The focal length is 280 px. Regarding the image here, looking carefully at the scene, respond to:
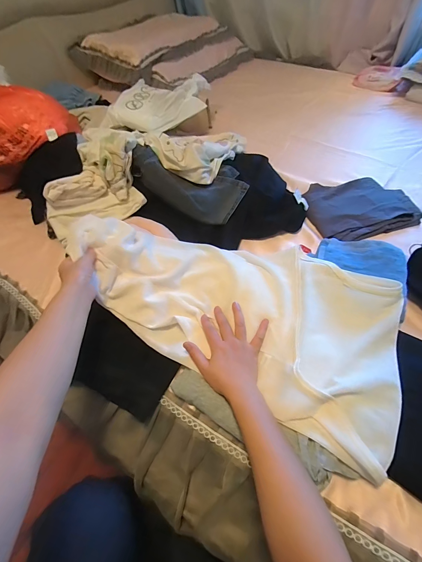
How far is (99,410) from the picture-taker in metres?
0.55

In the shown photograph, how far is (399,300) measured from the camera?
508mm

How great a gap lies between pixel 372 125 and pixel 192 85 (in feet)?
2.29

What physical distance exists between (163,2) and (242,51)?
553 millimetres

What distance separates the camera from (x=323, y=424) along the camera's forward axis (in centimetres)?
40.4

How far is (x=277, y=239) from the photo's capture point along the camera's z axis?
702 mm

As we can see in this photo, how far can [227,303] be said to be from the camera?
0.56 meters

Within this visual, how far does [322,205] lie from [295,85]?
0.98 meters

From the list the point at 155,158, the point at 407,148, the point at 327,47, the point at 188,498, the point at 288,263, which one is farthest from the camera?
the point at 327,47

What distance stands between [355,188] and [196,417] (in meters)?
0.70

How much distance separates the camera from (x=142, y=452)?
508 mm

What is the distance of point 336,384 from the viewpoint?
1.390 feet

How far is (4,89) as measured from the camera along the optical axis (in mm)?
753

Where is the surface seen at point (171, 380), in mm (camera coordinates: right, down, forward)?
(-71, 177, 502)

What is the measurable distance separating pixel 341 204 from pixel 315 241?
13.7 centimetres

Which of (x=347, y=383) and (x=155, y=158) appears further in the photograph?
(x=155, y=158)

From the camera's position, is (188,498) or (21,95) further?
(21,95)

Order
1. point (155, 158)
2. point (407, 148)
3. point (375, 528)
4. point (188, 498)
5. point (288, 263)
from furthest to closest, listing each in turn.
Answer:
1. point (407, 148)
2. point (155, 158)
3. point (288, 263)
4. point (188, 498)
5. point (375, 528)

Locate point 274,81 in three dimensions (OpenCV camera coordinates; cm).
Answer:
(31.5, -99.6, 140.6)

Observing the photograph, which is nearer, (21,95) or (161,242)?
(161,242)

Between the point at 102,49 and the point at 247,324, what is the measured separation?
4.725 ft

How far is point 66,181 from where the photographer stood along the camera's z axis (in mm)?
677

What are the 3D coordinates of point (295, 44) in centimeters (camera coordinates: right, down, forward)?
(46.1, -128.9, 153.6)
